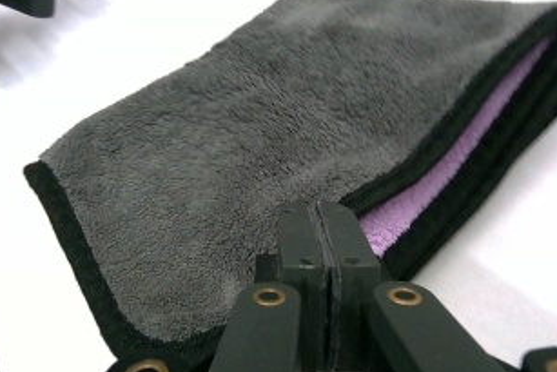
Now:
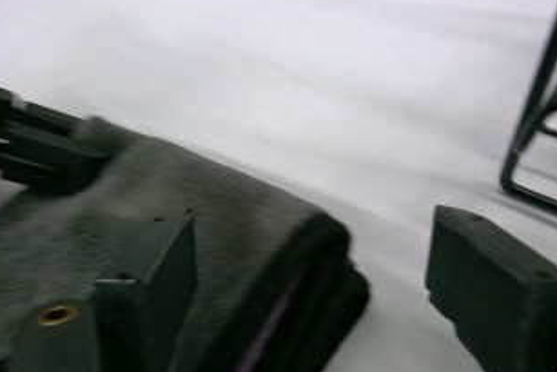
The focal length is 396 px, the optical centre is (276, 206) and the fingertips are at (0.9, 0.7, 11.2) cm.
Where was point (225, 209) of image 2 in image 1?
[464, 19]
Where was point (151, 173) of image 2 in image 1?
out of view
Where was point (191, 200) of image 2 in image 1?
[431, 15]
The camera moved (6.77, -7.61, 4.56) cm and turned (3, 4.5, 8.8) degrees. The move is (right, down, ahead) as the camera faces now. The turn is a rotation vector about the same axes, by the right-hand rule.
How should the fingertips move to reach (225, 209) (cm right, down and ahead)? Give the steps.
In image 1: (464, 19)
Lens distortion: small
With the camera's turn undone = (464, 19) rotated by (-3, -4.5, -8.8) degrees = (396, 26)
Disparity in y = 26 - 209 = -183 px
Pixels from centre = 26 - 206 = -180 px
Depth = (focal length * move down - pixels from centre * move ahead) / disparity = (396 * (-7.61) - (-180) * 4.56) / (-183) = (-3013.56 - (-820.8)) / (-183) = -2192.76 / (-183) = 12.0 cm
Right of the camera = (x - centre x) * depth / focal length = (225 - 276) * 12.0 / 396 = -1.5 cm
Down from the camera = (y - centre y) * depth / focal length = (209 - 206) * 12.0 / 396 = 0.1 cm
Offset = (right, down, depth) - fingertips = (-1.5, 0.1, 12.0) - (0.9, 0.7, 11.2) = (-2.4, -0.6, 0.8) cm
Between the fingers? maybe
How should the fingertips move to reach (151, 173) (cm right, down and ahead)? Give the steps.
In image 1: out of view, so can't triangulate
Estimated depth ≈ 15.4 cm
Right of the camera = (x - centre x) * depth / focal length = (151 - 276) * 15.4 / 396 = -4.9 cm
Down from the camera = (y - centre y) * depth / focal length = (173 - 206) * 15.4 / 396 = -1.3 cm
Offset = (right, down, depth) - fingertips = (-4.9, -1.3, 15.4) - (0.9, 0.7, 11.2) = (-5.8, -2.0, 4.2) cm
Between the fingers? no
